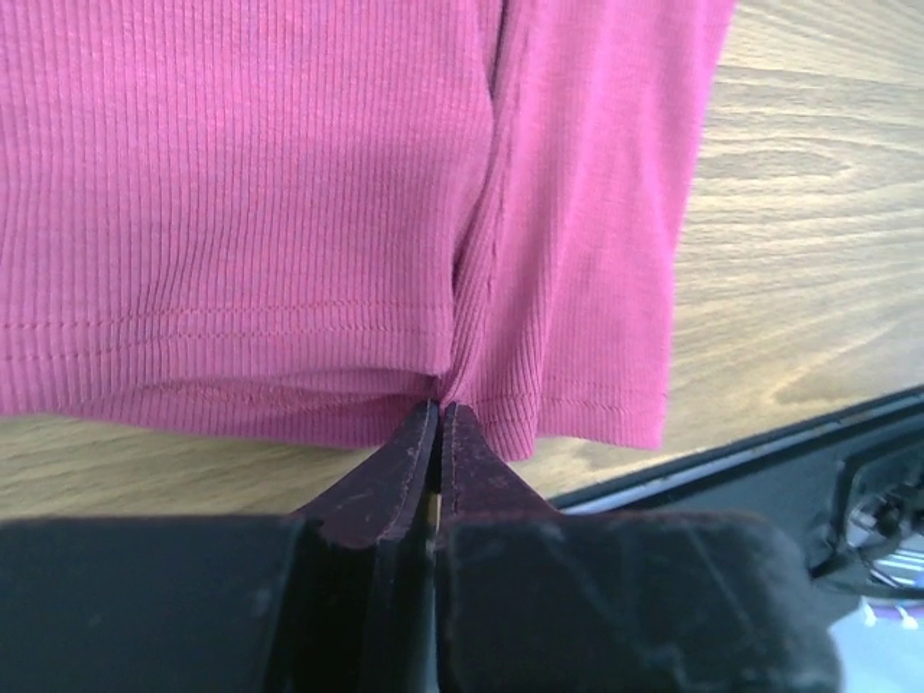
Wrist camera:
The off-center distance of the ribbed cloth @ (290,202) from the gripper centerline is 3.3 centimeters to the left.
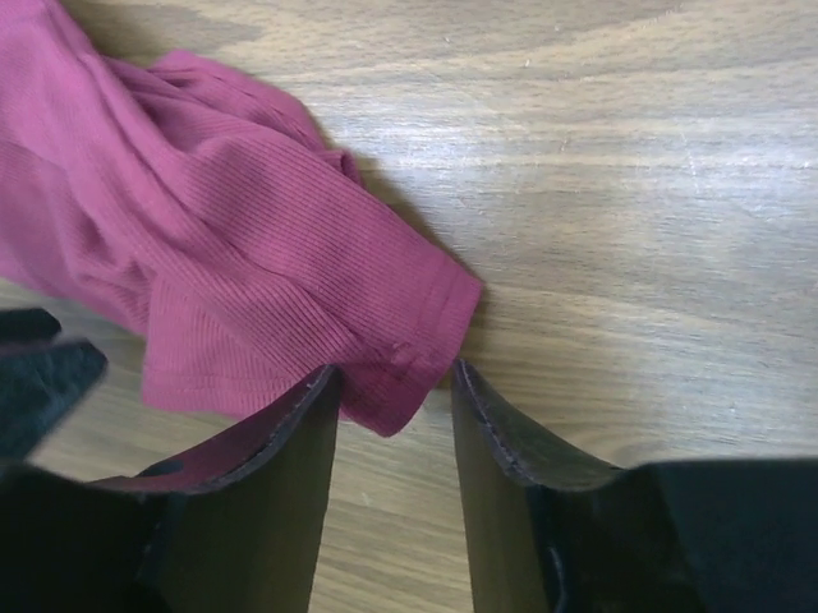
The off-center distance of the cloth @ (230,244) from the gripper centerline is 4.9 centimeters to the left.
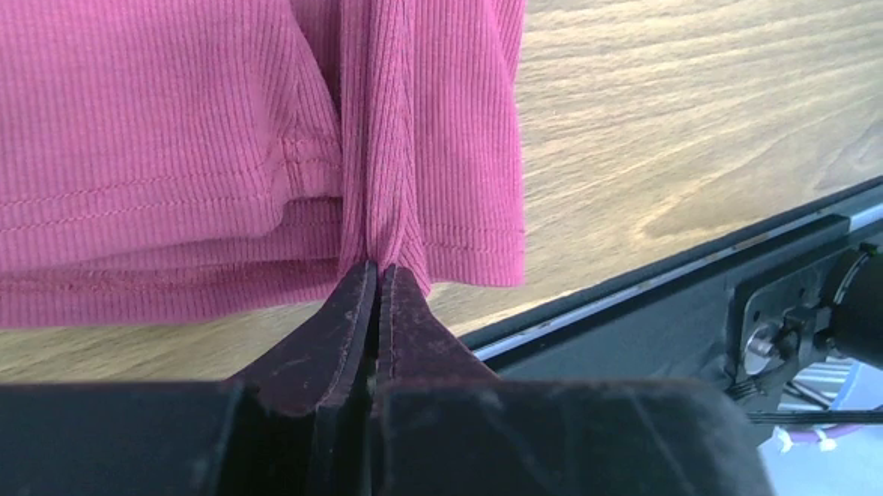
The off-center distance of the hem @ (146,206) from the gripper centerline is 5.4 centimeters to the left.
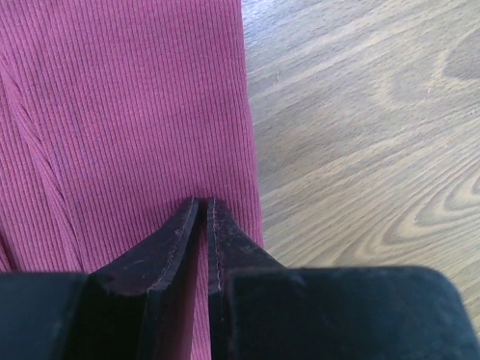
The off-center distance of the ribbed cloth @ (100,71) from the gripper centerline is 3.4 centimeters to the left.
